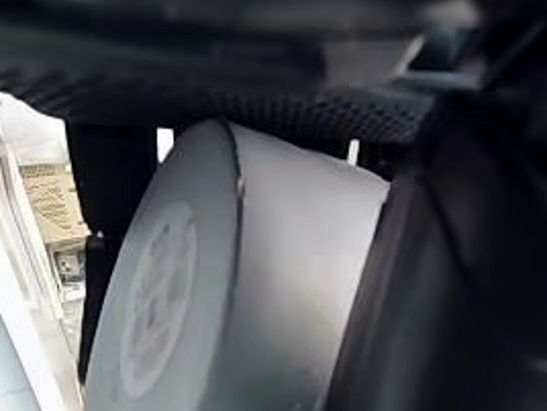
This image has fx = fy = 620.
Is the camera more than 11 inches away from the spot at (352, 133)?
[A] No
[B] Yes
[A] No
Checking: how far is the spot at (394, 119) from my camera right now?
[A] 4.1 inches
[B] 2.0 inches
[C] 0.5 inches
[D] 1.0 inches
[A] 4.1 inches
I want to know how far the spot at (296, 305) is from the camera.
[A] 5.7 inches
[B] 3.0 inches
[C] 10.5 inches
[B] 3.0 inches
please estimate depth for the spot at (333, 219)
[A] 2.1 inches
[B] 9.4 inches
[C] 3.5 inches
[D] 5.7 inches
[C] 3.5 inches
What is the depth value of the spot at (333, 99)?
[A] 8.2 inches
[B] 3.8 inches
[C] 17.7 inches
[B] 3.8 inches
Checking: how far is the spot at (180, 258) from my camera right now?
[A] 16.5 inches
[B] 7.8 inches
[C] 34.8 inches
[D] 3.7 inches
[D] 3.7 inches
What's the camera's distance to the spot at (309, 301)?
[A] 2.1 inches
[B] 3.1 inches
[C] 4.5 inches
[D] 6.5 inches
[B] 3.1 inches
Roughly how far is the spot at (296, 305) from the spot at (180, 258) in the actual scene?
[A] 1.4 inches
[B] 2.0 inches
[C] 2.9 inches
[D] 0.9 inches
[D] 0.9 inches
